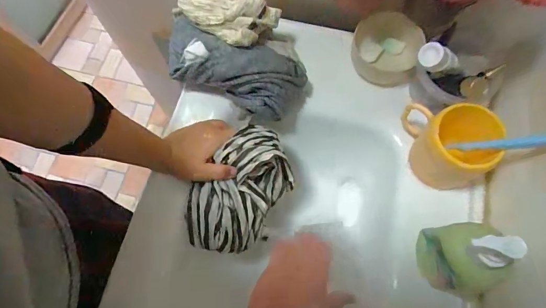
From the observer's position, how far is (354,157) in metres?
0.568

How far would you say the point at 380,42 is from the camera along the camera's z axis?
0.558m

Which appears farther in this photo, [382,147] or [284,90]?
[382,147]

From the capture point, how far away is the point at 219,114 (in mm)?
582

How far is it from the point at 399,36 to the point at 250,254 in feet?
1.401

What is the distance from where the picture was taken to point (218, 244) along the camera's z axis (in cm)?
46.4

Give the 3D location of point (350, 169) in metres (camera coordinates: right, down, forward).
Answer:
(0.129, 0.027, 0.578)

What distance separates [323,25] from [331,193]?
28.9 centimetres

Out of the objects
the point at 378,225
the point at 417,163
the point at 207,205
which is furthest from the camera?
the point at 378,225

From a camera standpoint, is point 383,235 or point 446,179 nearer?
point 446,179

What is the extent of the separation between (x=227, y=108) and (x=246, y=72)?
113 mm

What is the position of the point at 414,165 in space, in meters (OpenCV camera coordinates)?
(0.213, 0.017, 0.519)

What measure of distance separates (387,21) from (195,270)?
1.612 ft

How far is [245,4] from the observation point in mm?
461

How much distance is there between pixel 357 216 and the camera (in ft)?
1.916

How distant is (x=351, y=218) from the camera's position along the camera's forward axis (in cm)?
58.9

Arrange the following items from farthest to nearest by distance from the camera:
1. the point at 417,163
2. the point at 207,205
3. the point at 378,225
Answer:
the point at 378,225 > the point at 417,163 > the point at 207,205

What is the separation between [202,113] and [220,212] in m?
0.200

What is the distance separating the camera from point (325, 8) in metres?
0.549

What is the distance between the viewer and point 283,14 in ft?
1.904

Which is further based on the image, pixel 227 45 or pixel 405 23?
pixel 405 23

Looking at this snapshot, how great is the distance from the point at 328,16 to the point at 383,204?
32.2 centimetres

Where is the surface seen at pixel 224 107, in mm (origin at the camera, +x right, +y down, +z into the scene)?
(-81, -77, 574)
